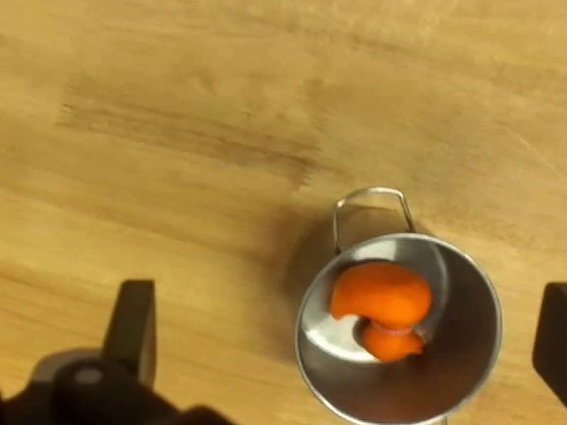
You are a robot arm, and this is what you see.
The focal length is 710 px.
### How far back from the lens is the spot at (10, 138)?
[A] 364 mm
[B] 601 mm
A

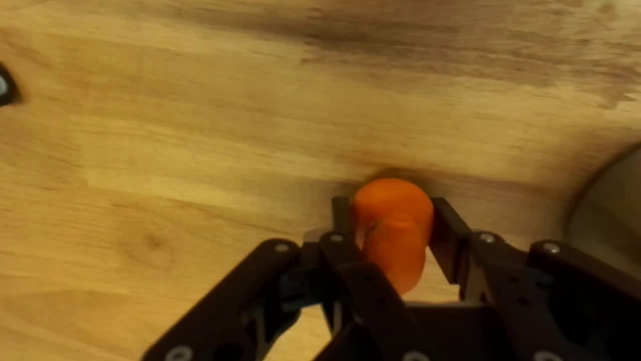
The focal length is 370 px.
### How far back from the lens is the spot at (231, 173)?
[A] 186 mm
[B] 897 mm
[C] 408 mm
A

